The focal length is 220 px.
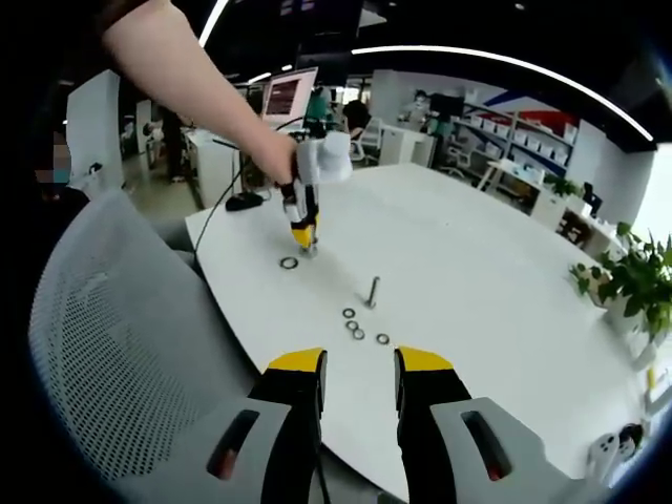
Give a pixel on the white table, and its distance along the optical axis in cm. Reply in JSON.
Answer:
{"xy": [473, 273], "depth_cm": 42.4}

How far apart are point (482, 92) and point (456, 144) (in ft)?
4.920

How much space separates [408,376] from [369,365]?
19.6 centimetres

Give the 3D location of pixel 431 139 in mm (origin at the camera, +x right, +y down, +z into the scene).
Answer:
(1370, -1943, 3333)

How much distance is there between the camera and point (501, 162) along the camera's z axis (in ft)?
7.462

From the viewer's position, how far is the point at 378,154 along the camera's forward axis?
135.56 inches

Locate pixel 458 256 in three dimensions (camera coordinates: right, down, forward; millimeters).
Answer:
(243, 13, 469)

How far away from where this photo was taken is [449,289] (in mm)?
381

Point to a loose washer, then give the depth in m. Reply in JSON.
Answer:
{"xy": [288, 263], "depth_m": 0.397}

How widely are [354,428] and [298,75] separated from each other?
38.62 inches

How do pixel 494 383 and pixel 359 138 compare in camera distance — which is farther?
pixel 359 138

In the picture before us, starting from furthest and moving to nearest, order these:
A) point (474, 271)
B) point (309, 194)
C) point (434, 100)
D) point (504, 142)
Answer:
1. point (504, 142)
2. point (434, 100)
3. point (474, 271)
4. point (309, 194)

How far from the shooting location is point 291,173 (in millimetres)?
293

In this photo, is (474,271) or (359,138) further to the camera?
(359,138)

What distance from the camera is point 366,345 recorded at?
27.7 cm

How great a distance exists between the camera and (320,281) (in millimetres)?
368

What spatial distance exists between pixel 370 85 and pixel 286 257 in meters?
6.201

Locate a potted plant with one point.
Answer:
[620, 284]

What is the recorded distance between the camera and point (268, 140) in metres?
0.255

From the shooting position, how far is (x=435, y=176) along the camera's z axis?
102.2 centimetres
